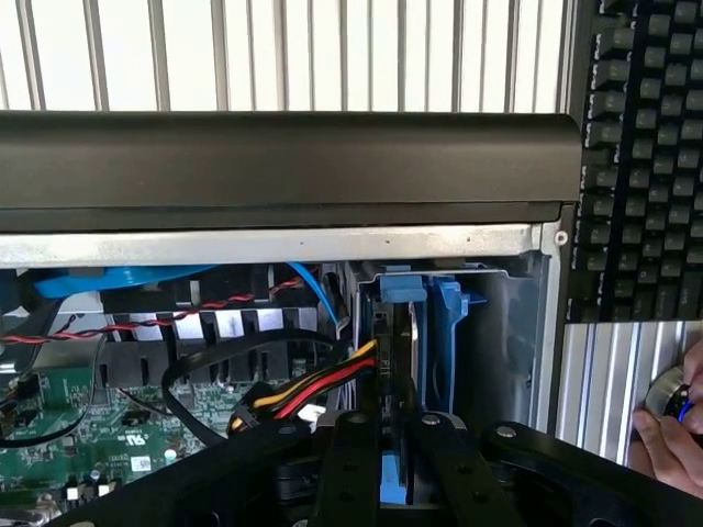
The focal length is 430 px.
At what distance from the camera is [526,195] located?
0.478ft

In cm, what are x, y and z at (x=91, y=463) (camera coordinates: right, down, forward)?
(-18.7, 14.1, 30.9)

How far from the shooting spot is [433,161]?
141mm

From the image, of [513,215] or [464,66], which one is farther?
[464,66]

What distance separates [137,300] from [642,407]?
40.6cm

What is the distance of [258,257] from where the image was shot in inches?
5.57

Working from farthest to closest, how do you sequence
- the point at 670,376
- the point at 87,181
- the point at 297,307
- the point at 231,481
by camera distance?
the point at 670,376 > the point at 297,307 > the point at 87,181 > the point at 231,481

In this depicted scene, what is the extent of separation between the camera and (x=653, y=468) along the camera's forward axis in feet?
1.135

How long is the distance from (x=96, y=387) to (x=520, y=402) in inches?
10.88

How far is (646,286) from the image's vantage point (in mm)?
309

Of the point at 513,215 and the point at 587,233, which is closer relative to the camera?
the point at 513,215

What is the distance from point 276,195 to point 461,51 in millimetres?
235

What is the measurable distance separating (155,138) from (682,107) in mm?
331

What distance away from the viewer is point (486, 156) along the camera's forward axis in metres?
0.142

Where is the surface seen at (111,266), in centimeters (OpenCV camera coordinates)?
(-7.8, -0.1, 13.9)

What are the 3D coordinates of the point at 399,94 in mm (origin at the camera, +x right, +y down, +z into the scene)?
(34, -123, 305)

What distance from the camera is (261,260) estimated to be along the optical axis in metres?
0.142

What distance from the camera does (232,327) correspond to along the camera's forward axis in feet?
0.719

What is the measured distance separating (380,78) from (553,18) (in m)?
0.131

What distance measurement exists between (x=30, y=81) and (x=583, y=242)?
38.8 cm

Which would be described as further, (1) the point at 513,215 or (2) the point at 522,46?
(2) the point at 522,46

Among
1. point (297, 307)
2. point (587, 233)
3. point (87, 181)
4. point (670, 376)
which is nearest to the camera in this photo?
point (87, 181)

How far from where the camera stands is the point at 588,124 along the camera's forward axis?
292mm
